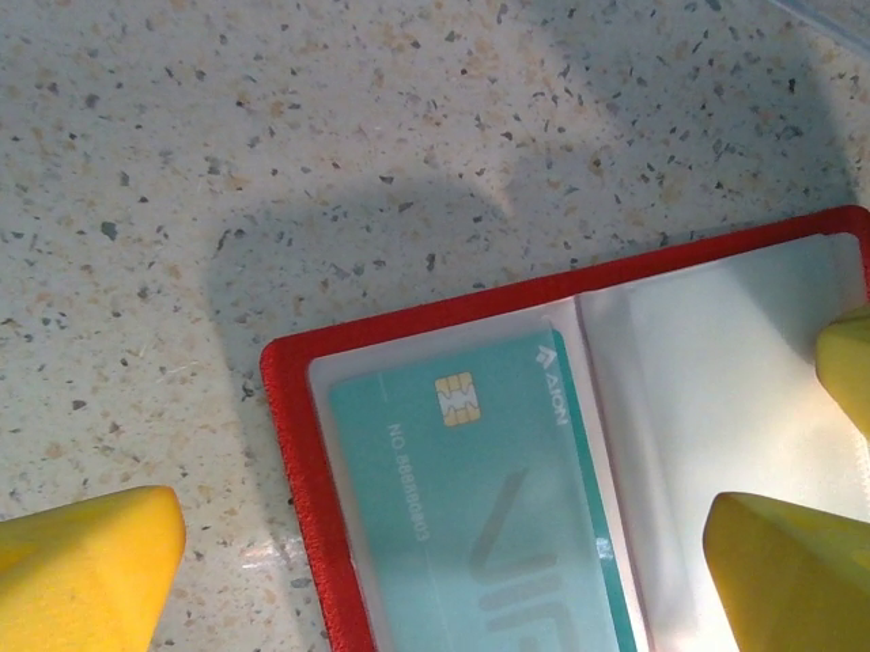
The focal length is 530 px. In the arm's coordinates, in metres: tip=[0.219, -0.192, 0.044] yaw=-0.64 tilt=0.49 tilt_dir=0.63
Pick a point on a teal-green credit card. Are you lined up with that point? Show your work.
Teal-green credit card: at (464, 444)
Where the gripper would land: (426, 478)
Offset right in the picture ~ 0.008 m
Offset up in the picture ~ 0.007 m
Picture right, in the arm's axes = (cos(yaw), sin(yaw)) = (cos(-0.64), sin(-0.64)) = (0.802, -0.597)
Picture up, in the arm's axes = (-sin(yaw), cos(yaw)) = (0.597, 0.802)
Move = offset right * picture right + offset up * picture up = 0.008 * (0.802, -0.597) + 0.007 * (0.597, 0.802) = (0.011, 0.001) m
Target = tip + move = (0.219, -0.192) + (0.011, 0.001) = (0.230, -0.191) m
Distance to move = sqrt(0.011**2 + 0.001**2) = 0.011 m
Lined up (within 0.02 m)? 0.011 < 0.02, so yes
